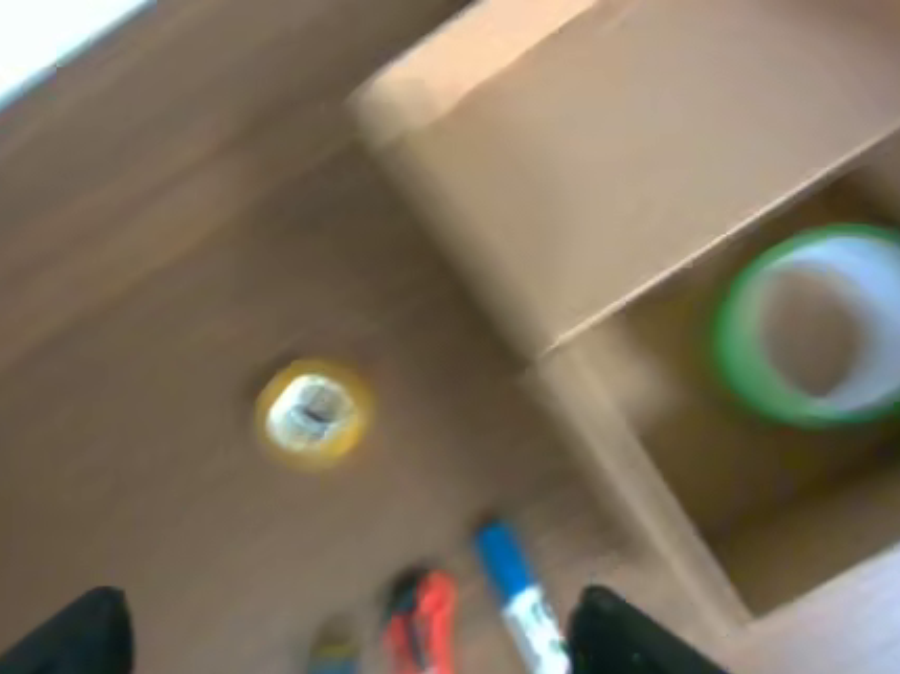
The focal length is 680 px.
Q1. Moving the green roll at (838,325) toward the container at (633,126): is that a move to the left or to the right in this view?
A1. left

Q2. Gripper fingertips to the yellow roll at (312,411), straight line: at most 6.5 inches?
A2. no

Q3. In this image, which way should the gripper move vertically to get closer to the container at (633,126)? Answer up or down.
A3. up

Q4. Along the gripper's pointing axis, does a displacement of 15 inches bring the fingertips beyond the plane level with the container at (633,126)?
A4. yes

Q5. Image-space vertical direction needed to move the container at (633,126) onto the green roll at (838,325): up or down?
A5. down

